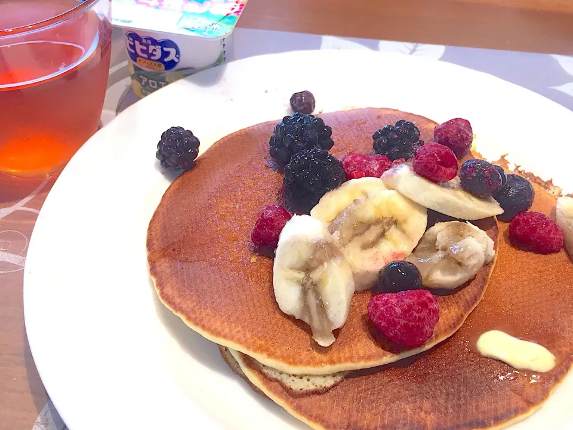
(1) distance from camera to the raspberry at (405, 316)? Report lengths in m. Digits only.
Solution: 0.211
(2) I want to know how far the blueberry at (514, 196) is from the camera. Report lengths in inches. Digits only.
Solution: 10.0
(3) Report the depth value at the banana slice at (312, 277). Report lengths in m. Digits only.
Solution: 0.219
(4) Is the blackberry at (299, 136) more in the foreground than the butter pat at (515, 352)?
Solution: no
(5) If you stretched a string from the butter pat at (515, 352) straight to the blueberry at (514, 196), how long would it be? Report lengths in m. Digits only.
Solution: 0.061
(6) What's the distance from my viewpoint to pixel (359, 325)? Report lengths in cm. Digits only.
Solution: 22.4
